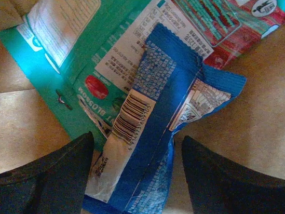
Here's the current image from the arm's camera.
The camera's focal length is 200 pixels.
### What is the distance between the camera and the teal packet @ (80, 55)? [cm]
13.3 centimeters

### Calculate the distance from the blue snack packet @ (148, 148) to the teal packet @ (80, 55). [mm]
74 millimeters

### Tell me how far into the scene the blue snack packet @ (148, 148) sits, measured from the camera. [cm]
12.0 centimeters

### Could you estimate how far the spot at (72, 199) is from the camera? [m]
0.101 meters

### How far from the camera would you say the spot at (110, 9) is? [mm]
119 millimeters

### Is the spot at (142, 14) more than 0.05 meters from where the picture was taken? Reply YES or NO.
YES

